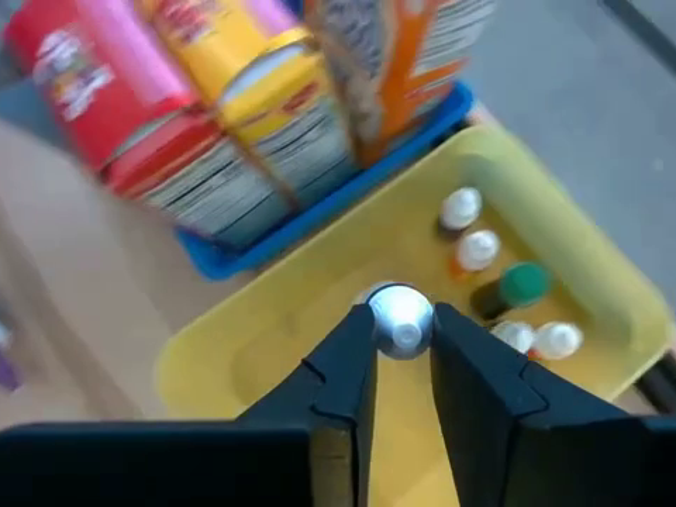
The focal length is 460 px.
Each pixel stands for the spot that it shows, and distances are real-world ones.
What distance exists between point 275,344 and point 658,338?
0.178 metres

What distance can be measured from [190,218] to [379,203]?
0.080 m

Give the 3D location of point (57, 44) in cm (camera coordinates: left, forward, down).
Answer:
(8.7, 14.6, -6.5)

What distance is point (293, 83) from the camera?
0.151 m

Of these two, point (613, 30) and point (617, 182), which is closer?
point (617, 182)

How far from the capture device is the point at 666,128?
1.188 m

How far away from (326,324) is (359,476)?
18.0cm

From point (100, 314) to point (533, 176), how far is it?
0.763ft

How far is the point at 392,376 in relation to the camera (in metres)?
0.240

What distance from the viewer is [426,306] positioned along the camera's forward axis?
0.342ft

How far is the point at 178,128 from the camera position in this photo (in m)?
0.142

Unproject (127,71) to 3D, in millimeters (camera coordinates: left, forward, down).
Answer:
(64, 142, -55)

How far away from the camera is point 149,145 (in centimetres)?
14.2

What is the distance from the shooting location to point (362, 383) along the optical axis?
6.9 cm

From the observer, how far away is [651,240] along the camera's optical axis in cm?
110.4

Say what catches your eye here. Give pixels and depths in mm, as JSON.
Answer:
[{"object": "small white-topped bottle", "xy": [399, 318], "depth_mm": 100}, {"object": "yellow bin", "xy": [596, 303], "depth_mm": 212}]

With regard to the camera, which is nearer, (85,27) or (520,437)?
(520,437)

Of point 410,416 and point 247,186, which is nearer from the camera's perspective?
point 247,186
